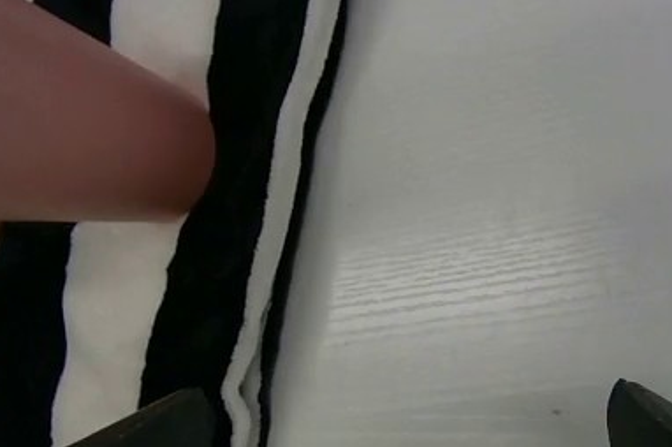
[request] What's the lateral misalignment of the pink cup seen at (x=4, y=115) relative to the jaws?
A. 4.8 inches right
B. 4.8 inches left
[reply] B. 4.8 inches left
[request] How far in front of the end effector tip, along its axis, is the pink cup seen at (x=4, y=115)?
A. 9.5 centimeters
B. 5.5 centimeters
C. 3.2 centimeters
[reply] A. 9.5 centimeters
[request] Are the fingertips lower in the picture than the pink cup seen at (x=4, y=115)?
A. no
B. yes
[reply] B. yes
